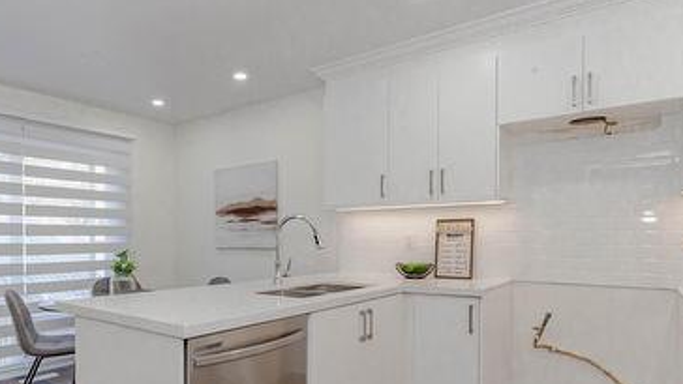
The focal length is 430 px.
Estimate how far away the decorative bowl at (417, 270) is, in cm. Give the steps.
Edge pixels: (395, 268), (433, 268)
Actual size ~ 26.7 cm
Size in the image = 433 - 395 = 38 px
Depth = focal length * actual size / size in the image = 430 * 26.7 / 38 = 302.1 cm
